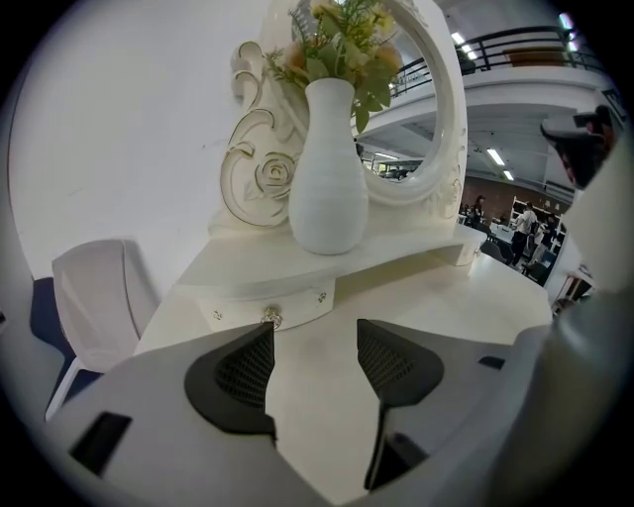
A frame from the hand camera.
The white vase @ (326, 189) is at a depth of 5.8 in.
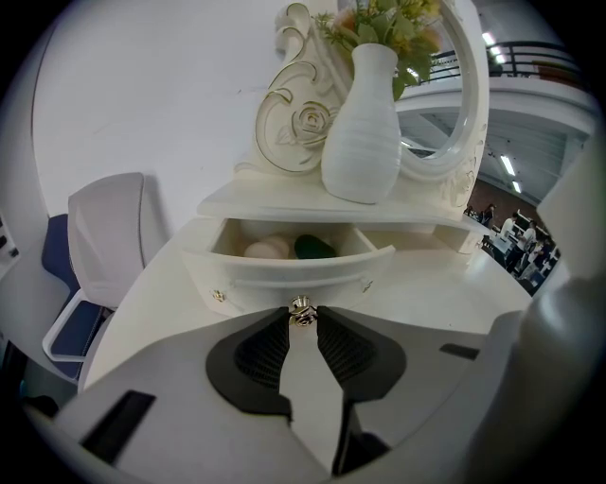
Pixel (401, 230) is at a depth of 12.8 in.
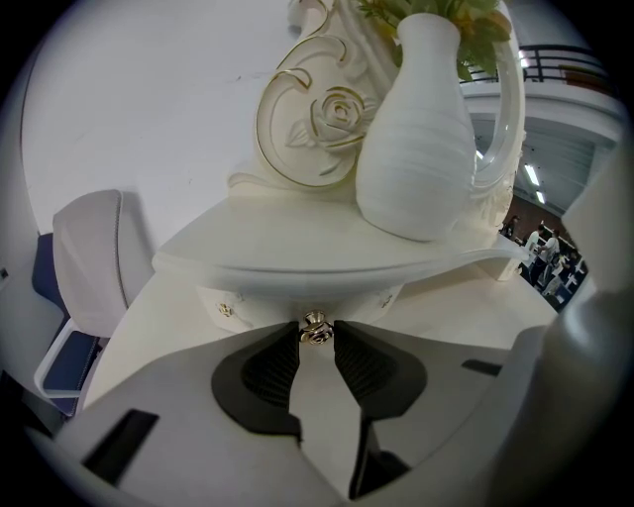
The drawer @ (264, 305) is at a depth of 3.9 in.
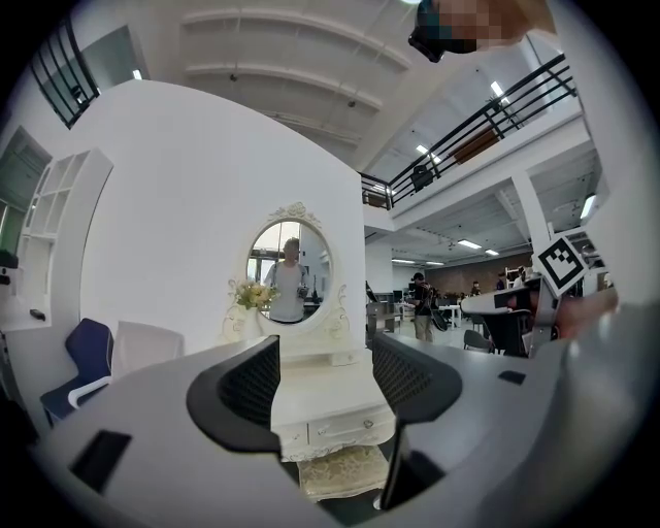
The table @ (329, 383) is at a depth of 20.4 in.
